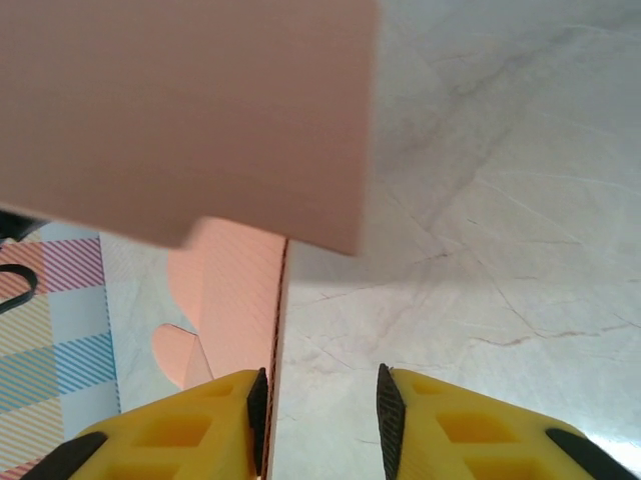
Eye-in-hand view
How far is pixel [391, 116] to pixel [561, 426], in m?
Close to 0.192 metres.
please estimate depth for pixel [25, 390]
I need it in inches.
About 24.5 inches.
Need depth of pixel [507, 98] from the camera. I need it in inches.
7.1 inches.
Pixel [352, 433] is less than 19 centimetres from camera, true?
No.
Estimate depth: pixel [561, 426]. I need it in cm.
Roughly 6.3 centimetres.
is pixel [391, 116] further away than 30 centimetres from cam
No.
